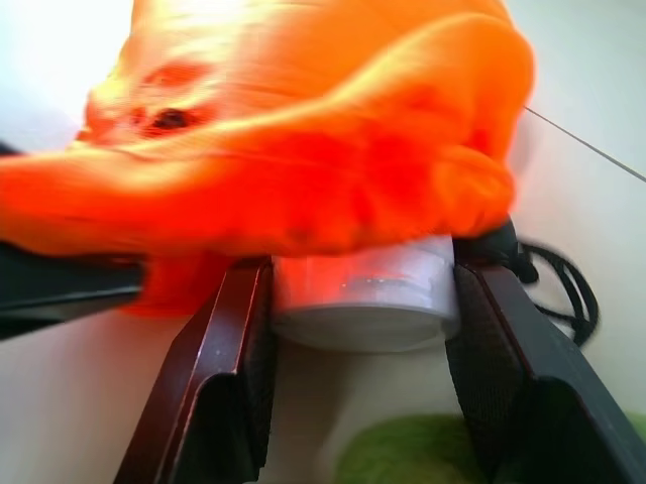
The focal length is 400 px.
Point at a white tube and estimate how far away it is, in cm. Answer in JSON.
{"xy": [363, 297], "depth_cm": 6.6}
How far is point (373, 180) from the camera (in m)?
0.062
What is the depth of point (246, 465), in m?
0.067
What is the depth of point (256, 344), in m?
0.065
